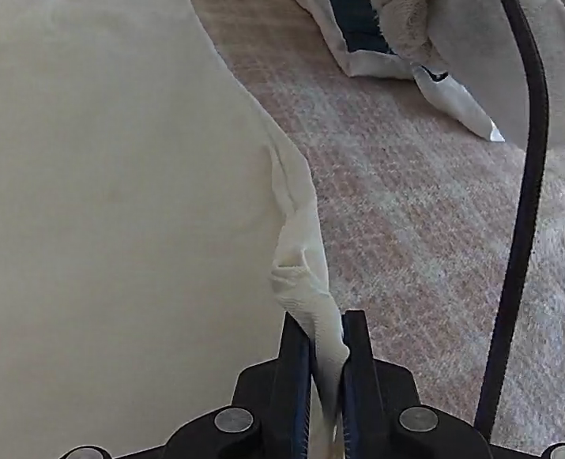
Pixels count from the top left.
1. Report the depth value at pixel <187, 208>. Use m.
0.170
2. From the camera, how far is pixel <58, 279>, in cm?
13.7
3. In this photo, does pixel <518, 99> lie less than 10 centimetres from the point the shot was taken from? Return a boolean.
False
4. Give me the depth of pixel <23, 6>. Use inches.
8.9
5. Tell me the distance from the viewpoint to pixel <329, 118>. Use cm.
24.2
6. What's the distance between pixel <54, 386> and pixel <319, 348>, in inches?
2.9
